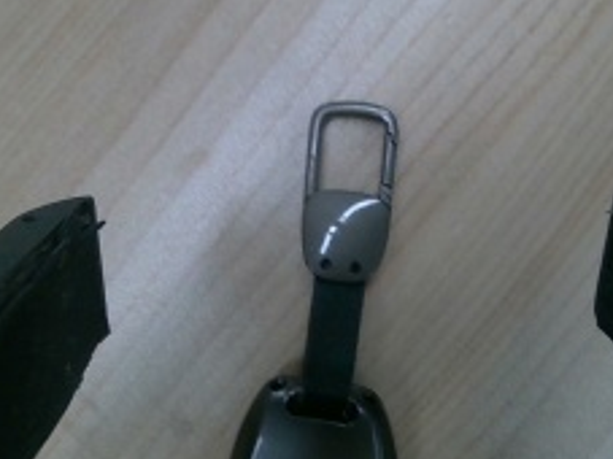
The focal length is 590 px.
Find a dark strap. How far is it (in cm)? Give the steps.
Pixel: (338, 298)
Edge pixels: (322, 417), (339, 283)
Size in pixels = √((339 − 322)² + (417 − 283)²) = 135 px
True size ≈ 3.1 cm
Distance = focal length × true size ÷ size in pixels = 590 × 3.1 ÷ 135 = 13.5 cm
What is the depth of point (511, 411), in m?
0.14
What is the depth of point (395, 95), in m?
0.14
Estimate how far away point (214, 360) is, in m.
0.15
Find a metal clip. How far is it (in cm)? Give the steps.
Pixel: (347, 214)
Edge pixels: (343, 279), (355, 104)
Size in pixels = √((355 − 343)² + (279 − 104)²) = 175 px
True size ≈ 4.2 cm
Distance = focal length × true size ÷ size in pixels = 590 × 4.2 ÷ 175 = 14.2 cm
